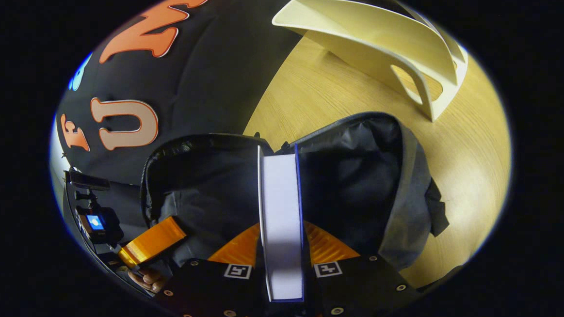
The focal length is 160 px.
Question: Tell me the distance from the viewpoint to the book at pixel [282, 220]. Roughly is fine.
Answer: Around 12 centimeters

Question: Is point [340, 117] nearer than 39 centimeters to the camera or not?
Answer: Yep

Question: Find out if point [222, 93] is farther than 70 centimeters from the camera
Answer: Nope

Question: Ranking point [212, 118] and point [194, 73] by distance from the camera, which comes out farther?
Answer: Point [212, 118]

